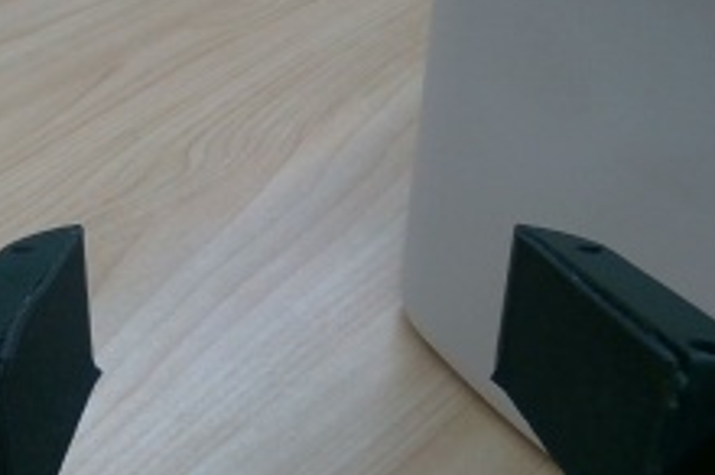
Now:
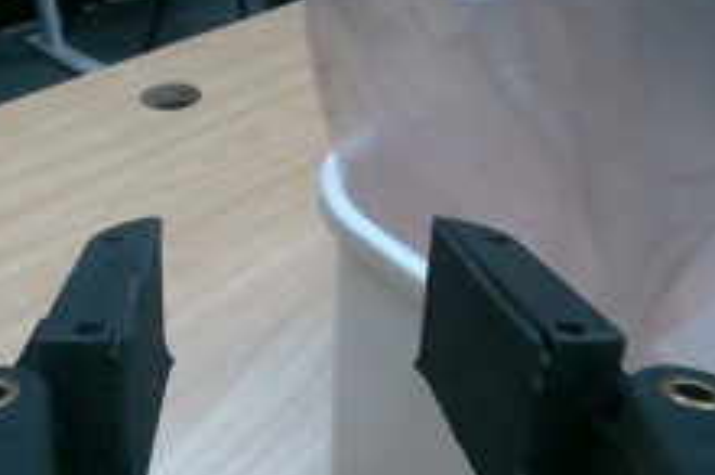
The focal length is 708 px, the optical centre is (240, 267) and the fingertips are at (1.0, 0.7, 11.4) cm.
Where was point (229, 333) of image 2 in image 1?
[268, 118]
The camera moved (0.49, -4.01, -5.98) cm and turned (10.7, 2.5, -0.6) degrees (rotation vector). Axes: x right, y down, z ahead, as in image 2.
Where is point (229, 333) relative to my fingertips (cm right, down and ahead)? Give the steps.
Same point in image 1: (268, 118)
Lens distortion: small
With the camera's turn undone = (268, 118) rotated by (-10.7, -2.5, 0.6) degrees = (238, 253)
Shift in y = 253 - 333 = -80 px
Pixels from centre = 253 - 267 = -14 px
Depth = (focal length · move down - pixels from centre · move ahead) / shift = (708 · (-4.01) - (-14) · (-5.98)) / (-80) = (-2839.08 - 83.72) / (-80) = -2922.8 / (-80) = 36.5 cm
Right of the camera = (x - centre x) · depth / focal length = (229 - 240) · 36.5 / 708 = -0.6 cm
Down from the camera = (y - centre y) · depth / focal length = (333 - 267) · 36.5 / 708 = 3.4 cm
Offset = (right, down, depth) - fingertips = (-0.6, 3.4, 36.5) - (1.0, 0.7, 11.4) = (-1.6, 2.7, 25.1) cm
Between the fingers? no
